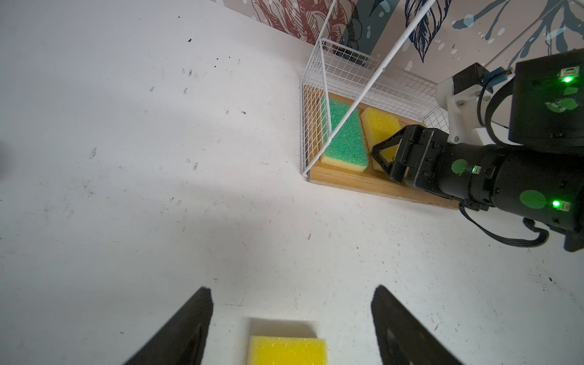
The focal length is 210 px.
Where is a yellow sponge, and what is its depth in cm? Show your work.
Position in the image: (270, 350)
Edge pixels: (248, 350), (326, 350)
Size in the image = 326 - 248 = 78 px
True size: about 6.9 cm
Distance = focal length * true size / size in the image = 210 * 6.9 / 78 = 18.6 cm
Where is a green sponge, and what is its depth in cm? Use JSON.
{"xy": [345, 154], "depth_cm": 28.8}
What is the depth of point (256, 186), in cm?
25.9
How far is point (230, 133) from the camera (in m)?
0.285
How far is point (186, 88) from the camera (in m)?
0.295
